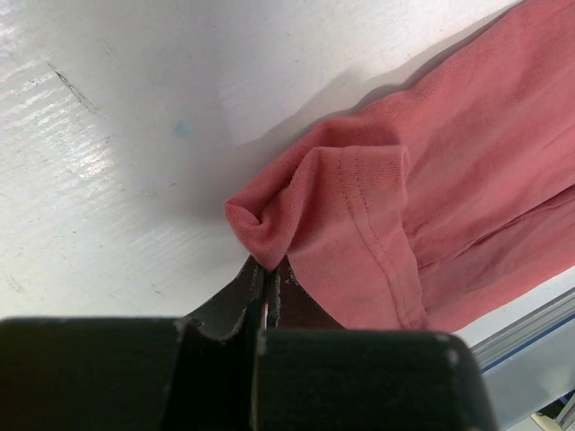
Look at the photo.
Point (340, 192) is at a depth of 14.1 cm.
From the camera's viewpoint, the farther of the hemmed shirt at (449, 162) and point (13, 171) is the hemmed shirt at (449, 162).
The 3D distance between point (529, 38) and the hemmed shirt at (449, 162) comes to 5.8 cm.
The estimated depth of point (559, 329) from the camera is 42.3 cm.
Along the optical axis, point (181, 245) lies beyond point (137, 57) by 4.9 cm.
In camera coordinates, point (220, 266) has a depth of 17.0 cm.
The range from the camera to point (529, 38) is 14.4 cm.
